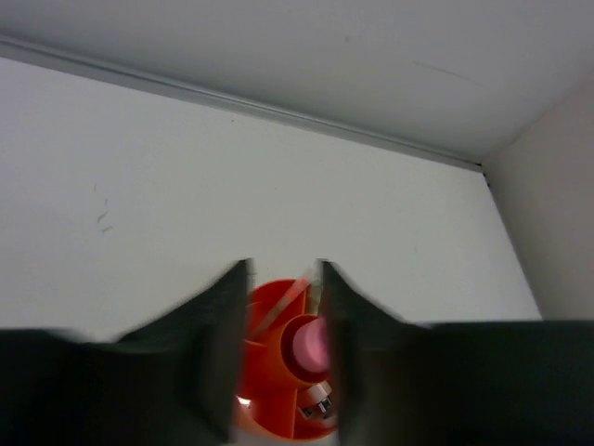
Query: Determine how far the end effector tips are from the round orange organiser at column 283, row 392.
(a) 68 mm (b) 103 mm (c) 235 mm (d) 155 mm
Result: (c) 235 mm
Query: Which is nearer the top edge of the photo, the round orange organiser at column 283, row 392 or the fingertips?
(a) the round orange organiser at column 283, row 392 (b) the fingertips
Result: (b) the fingertips
